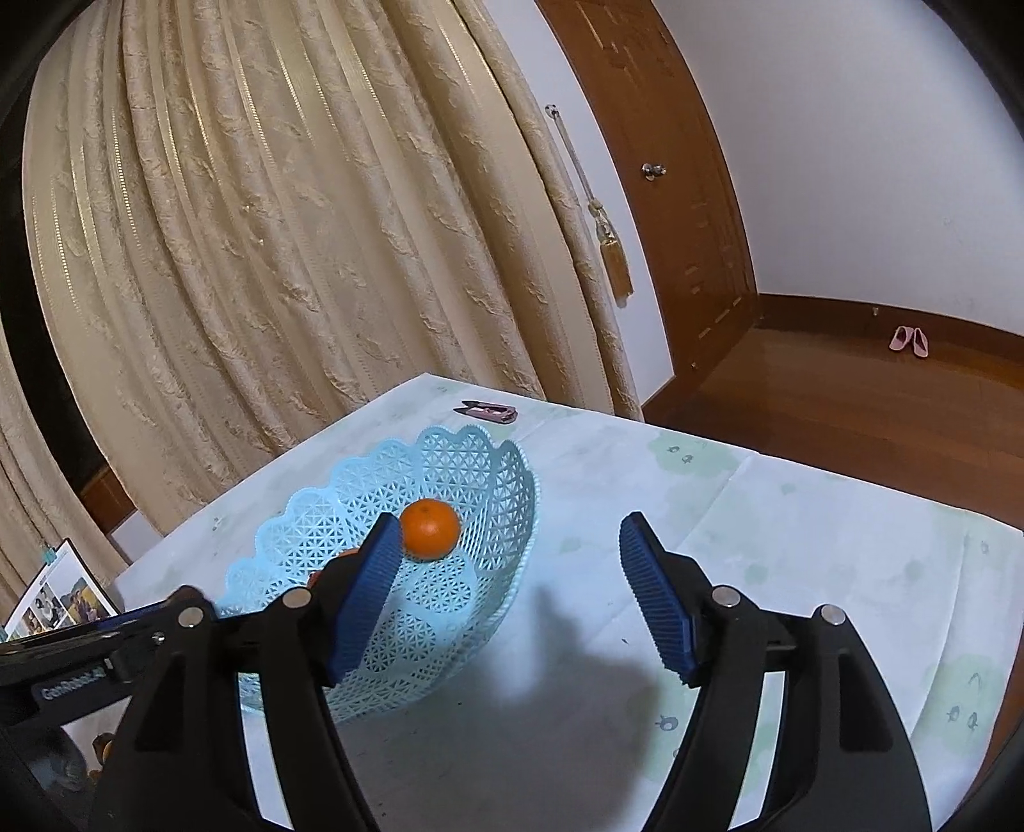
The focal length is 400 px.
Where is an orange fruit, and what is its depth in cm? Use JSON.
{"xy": [432, 527], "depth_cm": 22.0}
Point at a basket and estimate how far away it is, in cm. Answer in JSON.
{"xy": [442, 610], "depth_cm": 19.5}
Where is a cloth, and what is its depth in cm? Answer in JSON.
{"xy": [560, 729], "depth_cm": 12.0}
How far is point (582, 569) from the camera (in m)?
0.191
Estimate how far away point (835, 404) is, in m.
1.188
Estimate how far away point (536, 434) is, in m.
0.326
